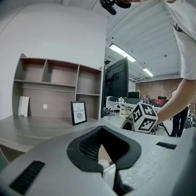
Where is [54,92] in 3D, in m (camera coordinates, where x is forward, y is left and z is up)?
(0.567, 0.449, 0.057)

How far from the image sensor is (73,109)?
507 mm

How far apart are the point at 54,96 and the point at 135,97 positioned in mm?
2655

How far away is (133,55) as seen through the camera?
2.188m

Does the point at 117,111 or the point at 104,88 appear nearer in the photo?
the point at 104,88

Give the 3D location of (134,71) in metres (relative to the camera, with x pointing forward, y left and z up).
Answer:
(3.563, -2.478, 1.825)

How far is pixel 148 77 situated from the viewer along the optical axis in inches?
157.96

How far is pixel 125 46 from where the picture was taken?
177.8cm

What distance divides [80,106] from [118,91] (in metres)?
0.729

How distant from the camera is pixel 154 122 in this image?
0.149m

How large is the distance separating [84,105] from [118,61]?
1037 millimetres

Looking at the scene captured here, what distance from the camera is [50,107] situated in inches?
21.85

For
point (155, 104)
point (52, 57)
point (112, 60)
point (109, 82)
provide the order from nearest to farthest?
point (52, 57) → point (109, 82) → point (155, 104) → point (112, 60)

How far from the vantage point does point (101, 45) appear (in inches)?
30.57

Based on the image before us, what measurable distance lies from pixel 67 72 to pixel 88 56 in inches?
13.10

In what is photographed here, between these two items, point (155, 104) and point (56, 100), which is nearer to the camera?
point (56, 100)

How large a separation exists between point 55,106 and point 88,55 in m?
0.730

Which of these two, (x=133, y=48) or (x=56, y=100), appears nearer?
(x=56, y=100)

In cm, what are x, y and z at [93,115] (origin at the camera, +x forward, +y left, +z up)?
(77.9, 6.4, -22.2)

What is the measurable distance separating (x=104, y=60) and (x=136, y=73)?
271.3cm

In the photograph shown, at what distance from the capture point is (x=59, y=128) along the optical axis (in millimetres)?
400

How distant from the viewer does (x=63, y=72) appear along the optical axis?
0.597 meters

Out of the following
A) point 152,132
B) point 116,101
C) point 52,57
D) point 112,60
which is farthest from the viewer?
point 116,101
